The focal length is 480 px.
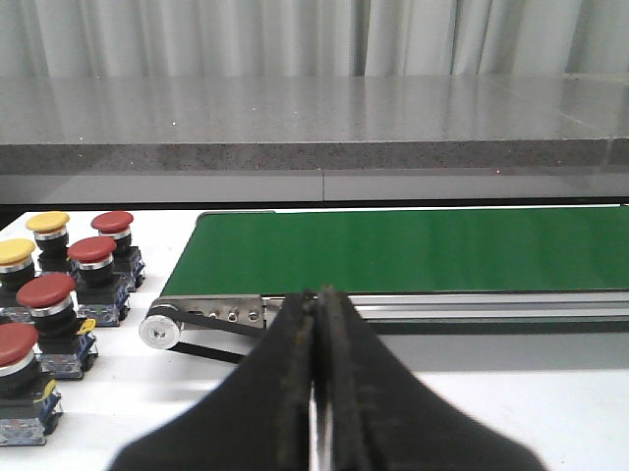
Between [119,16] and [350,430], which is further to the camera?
[119,16]

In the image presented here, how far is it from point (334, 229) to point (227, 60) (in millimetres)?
846

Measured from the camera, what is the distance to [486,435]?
0.062m

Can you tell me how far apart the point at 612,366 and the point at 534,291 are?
0.100 metres

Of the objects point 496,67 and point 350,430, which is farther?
point 496,67

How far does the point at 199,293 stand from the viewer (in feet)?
1.164

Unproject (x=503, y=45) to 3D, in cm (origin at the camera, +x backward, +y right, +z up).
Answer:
(-121.0, 46.9, 41.9)

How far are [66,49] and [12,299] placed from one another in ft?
3.048

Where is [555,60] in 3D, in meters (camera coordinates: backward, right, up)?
(-1.216, 0.601, 0.384)

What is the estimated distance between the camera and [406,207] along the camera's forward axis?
26.99 inches

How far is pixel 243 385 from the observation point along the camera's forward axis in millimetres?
76

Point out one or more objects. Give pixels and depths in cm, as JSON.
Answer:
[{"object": "green conveyor belt", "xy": [413, 250], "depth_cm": 41.0}]

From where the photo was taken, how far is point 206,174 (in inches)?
26.06

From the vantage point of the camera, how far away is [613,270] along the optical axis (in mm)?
374

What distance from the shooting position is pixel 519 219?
46.3 cm

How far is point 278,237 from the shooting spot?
44.0 cm

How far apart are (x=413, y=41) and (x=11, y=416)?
1126 mm
